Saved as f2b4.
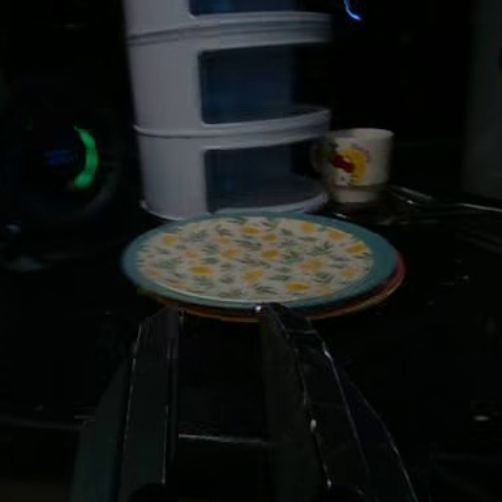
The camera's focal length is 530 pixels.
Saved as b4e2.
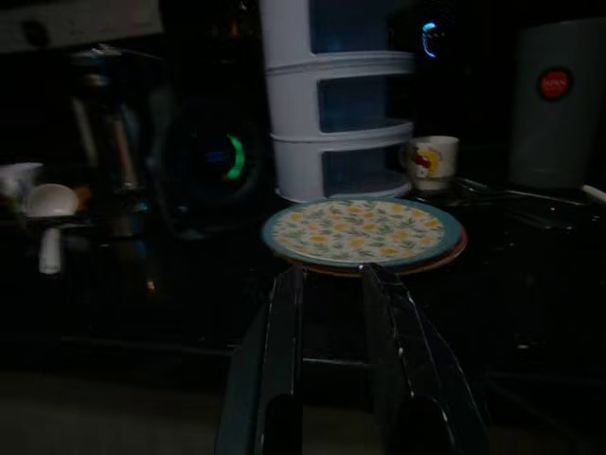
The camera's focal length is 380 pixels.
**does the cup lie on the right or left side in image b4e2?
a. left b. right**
b

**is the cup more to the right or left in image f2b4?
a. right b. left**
a

